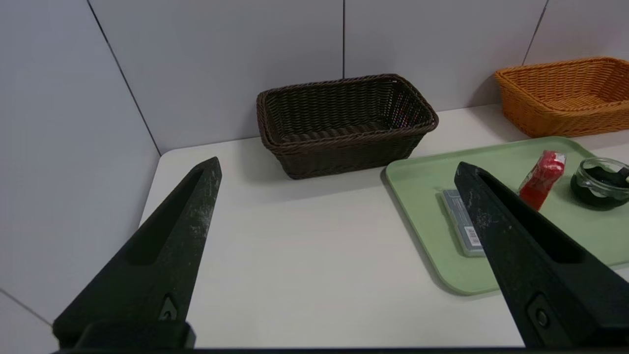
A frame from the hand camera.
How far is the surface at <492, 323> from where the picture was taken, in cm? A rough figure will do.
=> approx. 37 centimetres
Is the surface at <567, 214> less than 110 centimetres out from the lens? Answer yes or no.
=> yes
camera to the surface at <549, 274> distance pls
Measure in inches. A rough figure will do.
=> approx. 3 inches
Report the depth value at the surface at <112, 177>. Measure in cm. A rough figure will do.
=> approx. 48 centimetres
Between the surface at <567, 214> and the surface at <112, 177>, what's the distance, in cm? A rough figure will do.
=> approx. 69 centimetres
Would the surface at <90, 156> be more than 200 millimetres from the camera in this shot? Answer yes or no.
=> yes
